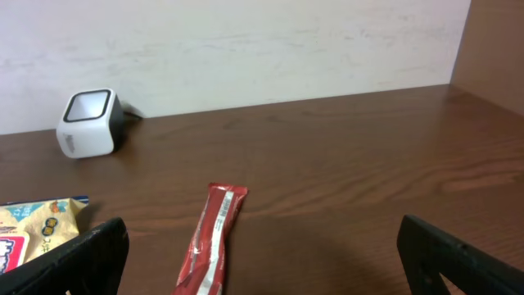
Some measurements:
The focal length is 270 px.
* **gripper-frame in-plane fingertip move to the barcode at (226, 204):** left 4.2 centimetres, down 12.6 centimetres
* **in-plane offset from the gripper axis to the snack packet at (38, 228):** left 23.3 centimetres, down 12.2 centimetres
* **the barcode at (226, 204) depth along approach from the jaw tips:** 19.1 centimetres
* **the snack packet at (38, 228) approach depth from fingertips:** 14.2 centimetres
